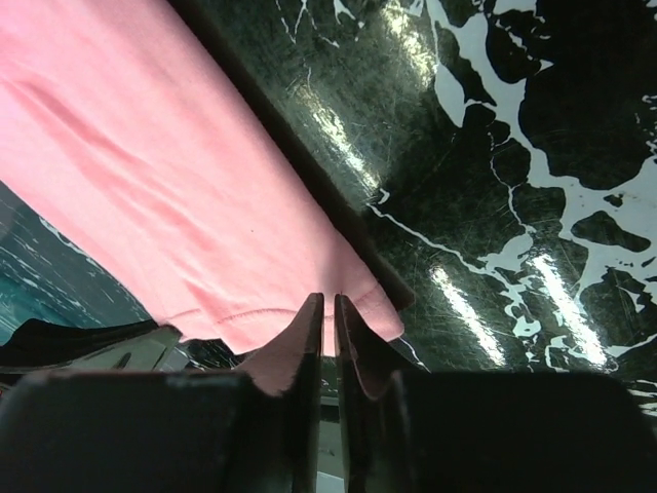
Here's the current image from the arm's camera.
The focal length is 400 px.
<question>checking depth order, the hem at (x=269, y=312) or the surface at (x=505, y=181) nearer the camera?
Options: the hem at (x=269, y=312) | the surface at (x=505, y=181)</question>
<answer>the surface at (x=505, y=181)</answer>
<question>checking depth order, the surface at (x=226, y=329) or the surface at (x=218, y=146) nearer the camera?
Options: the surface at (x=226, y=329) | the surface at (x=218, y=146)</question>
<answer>the surface at (x=218, y=146)</answer>
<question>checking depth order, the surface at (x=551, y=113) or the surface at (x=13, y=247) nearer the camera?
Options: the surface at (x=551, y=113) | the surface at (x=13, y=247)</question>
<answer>the surface at (x=551, y=113)</answer>
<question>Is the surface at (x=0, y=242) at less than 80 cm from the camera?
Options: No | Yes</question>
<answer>Yes</answer>
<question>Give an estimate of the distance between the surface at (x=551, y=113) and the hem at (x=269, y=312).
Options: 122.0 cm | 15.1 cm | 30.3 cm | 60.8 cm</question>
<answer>15.1 cm</answer>
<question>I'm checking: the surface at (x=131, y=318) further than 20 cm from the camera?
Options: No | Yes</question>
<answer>Yes</answer>
